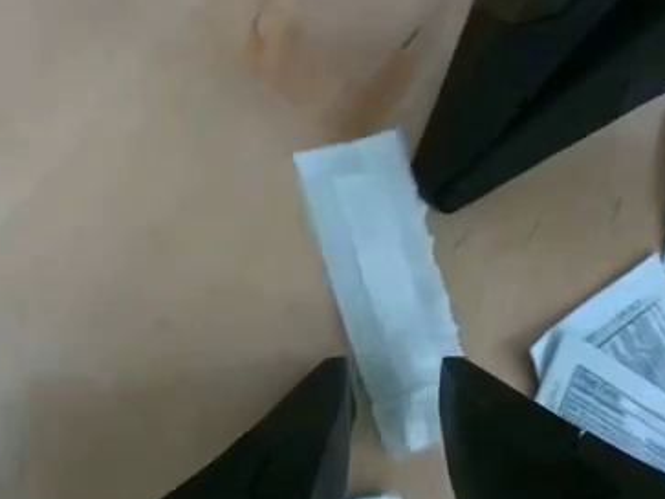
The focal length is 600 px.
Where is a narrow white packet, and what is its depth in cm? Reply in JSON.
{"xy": [365, 208], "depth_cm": 12.1}
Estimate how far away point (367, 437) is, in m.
0.110
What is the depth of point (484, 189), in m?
0.119
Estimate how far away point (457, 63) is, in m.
0.116
